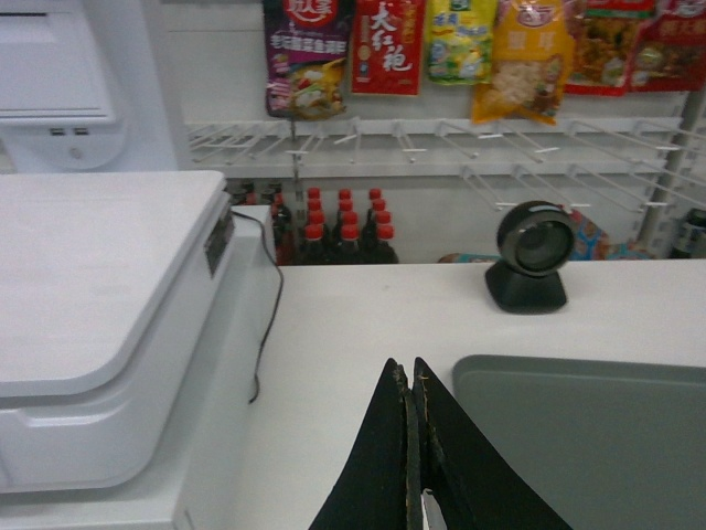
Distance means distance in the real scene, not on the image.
Q1. Please give distance of pixel <27, 479> from pixel <295, 307>.
A1. 0.371 m

Q2. Please give distance of pixel <659, 239> from pixel <268, 53>.
A2. 1.086 m

Q3. Please give distance of pixel <682, 147> from pixel <148, 497>.
A3. 1.278 m

Q4. How far away does pixel <682, 147> sit from the point where this was shot?
A4. Pixel <682, 147> sits about 1.060 m away.

Q5. Of pixel <148, 497> and pixel <659, 239>, is the latter farther from the camera? (yes/no)
A5. yes

Q6. Of pixel <295, 307> and pixel <27, 479>, which sits deeper in the scene?
A6. Probably pixel <295, 307>.

Q7. What's the camera's distance to pixel <249, 61>?
A7. Approximately 0.916 m.

